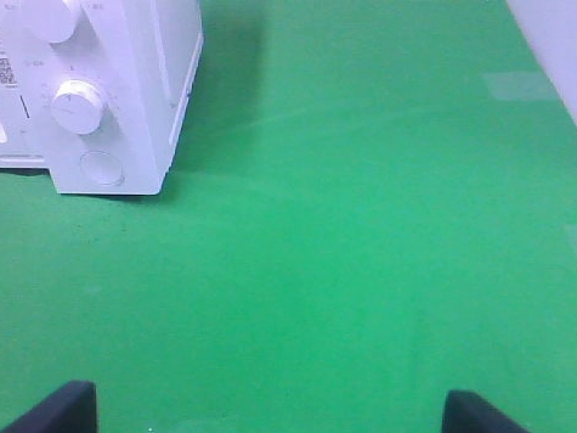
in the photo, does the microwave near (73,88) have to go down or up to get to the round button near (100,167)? Down.
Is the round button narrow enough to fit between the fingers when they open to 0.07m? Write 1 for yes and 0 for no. 1
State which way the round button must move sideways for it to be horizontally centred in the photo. Right.
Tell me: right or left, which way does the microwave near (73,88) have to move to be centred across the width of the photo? Right.
